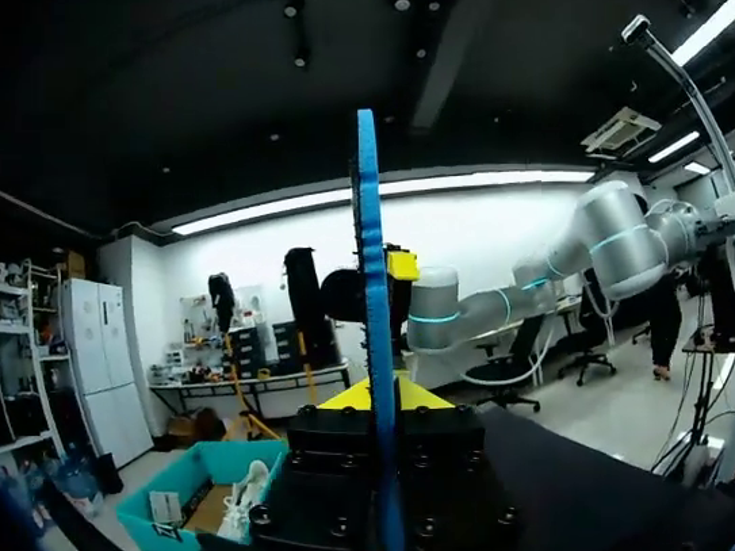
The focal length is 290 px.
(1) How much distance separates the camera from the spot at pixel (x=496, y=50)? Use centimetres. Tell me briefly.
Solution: The spot at pixel (x=496, y=50) sits 188.7 cm from the camera.
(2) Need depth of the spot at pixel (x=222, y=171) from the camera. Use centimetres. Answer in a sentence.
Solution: The spot at pixel (x=222, y=171) has a depth from the camera of 292.2 cm.
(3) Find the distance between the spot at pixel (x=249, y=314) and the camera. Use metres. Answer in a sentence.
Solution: Measured from the camera, the spot at pixel (x=249, y=314) is 3.115 m away.
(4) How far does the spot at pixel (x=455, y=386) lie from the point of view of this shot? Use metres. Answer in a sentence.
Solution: The spot at pixel (x=455, y=386) appears at a camera distance of 3.098 m.
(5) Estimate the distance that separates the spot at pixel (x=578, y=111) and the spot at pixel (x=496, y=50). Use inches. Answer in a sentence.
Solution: The Euclidean distance from the spot at pixel (x=578, y=111) to the spot at pixel (x=496, y=50) measures 80.7 in.
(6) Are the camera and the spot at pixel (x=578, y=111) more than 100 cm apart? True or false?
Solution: true
